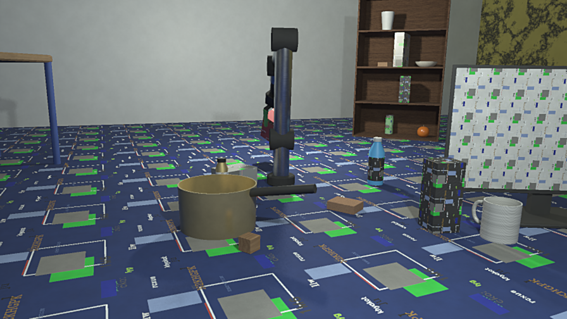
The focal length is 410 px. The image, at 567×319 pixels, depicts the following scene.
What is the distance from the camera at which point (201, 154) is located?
6.713 feet

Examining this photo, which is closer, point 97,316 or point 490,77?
point 97,316

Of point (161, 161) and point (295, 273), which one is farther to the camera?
point (161, 161)

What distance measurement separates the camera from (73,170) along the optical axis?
5.469 feet

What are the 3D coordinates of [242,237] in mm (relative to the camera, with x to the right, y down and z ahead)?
(-92, 172, 909)

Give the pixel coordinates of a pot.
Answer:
(224,207)

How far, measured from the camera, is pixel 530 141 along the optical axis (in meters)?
1.125

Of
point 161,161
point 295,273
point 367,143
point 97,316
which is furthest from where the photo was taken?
point 367,143

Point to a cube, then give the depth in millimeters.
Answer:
[249, 242], 898 millimeters

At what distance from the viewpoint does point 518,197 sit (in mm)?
1380

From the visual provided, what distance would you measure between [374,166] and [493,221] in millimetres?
553

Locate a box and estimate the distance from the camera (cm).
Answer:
(345,205), 118.5 cm

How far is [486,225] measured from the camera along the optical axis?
100.1 cm

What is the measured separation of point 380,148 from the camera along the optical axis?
1488 mm

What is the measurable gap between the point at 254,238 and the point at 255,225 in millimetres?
156

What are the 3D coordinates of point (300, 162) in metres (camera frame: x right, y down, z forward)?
(0.077, 0.016, 1.883)

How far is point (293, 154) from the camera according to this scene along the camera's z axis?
82.00 inches

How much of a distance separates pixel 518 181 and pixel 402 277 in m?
0.570

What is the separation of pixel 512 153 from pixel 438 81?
1.730 meters

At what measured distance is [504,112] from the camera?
43.88 inches
